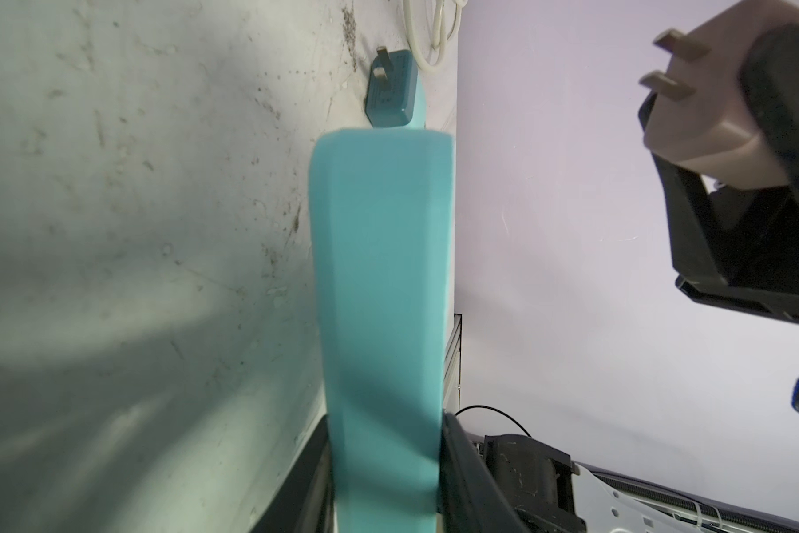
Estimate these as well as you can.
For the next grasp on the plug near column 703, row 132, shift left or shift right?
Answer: right
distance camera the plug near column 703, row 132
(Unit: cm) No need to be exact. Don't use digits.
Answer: nine centimetres
